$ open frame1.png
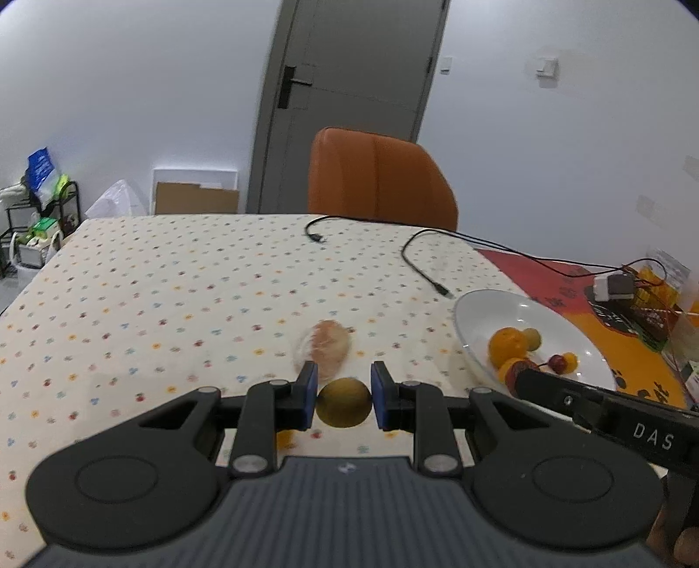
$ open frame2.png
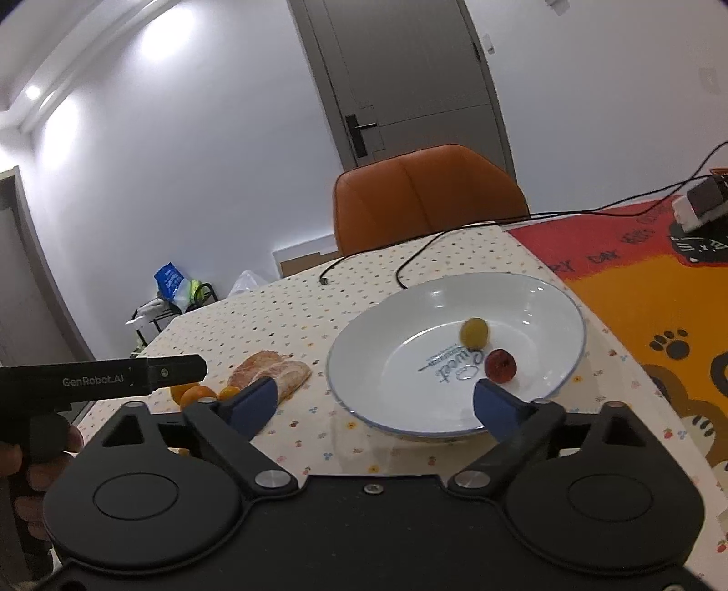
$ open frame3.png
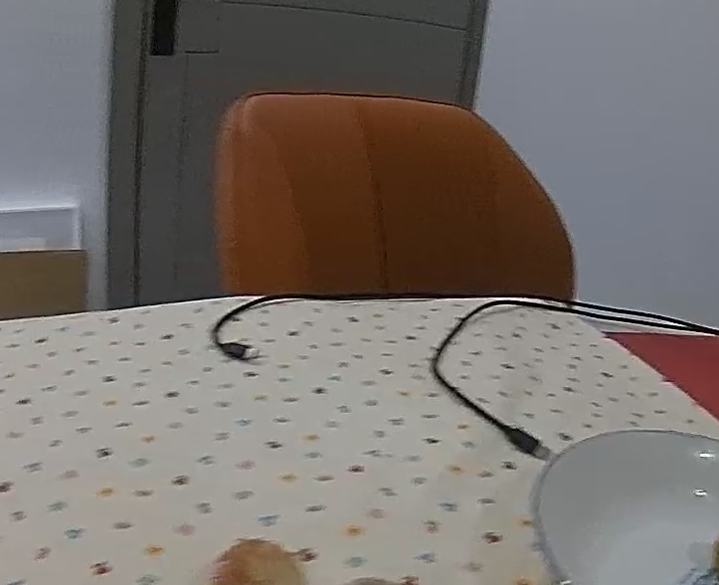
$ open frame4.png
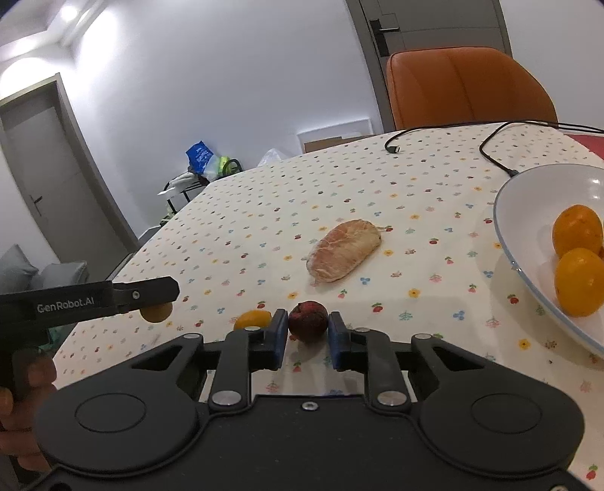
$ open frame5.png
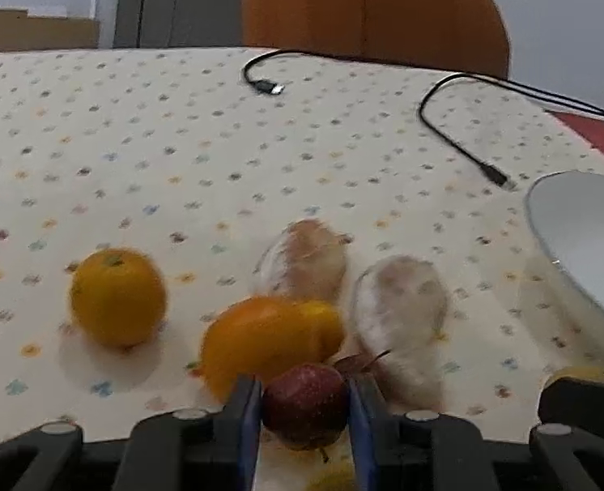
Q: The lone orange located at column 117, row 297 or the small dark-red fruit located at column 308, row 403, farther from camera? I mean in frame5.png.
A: I think the lone orange.
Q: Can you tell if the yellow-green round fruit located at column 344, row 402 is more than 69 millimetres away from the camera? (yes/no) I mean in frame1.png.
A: yes
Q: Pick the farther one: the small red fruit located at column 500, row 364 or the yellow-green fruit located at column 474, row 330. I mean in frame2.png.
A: That's the yellow-green fruit.
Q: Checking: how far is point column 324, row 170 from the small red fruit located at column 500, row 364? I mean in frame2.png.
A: Close to 1666 millimetres.
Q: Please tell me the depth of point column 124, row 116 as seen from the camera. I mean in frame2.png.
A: Depth: 1466 millimetres.
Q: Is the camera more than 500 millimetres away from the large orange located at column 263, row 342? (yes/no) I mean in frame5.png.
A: no
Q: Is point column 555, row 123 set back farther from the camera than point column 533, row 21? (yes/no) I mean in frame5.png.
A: no
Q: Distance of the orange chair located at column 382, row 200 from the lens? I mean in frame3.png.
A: 804 millimetres or so.
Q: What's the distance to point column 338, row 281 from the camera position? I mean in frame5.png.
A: 284 millimetres.
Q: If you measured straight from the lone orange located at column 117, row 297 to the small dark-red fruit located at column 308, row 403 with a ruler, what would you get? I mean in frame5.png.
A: It's about 109 millimetres.
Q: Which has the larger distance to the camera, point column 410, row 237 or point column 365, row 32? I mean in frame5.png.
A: Point column 365, row 32 is the more distant one.
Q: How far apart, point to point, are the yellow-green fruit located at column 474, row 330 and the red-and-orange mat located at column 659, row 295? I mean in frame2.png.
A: Estimated: 217 millimetres.
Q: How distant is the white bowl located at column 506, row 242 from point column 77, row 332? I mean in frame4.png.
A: It's about 447 millimetres.
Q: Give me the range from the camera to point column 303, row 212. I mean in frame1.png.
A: Roughly 1764 millimetres.
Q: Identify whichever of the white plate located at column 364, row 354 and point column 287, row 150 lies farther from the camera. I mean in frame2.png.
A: The more distant is point column 287, row 150.
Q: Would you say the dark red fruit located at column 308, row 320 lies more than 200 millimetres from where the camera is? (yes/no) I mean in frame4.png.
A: no
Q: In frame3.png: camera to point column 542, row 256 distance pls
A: It's roughly 860 millimetres from the lens.
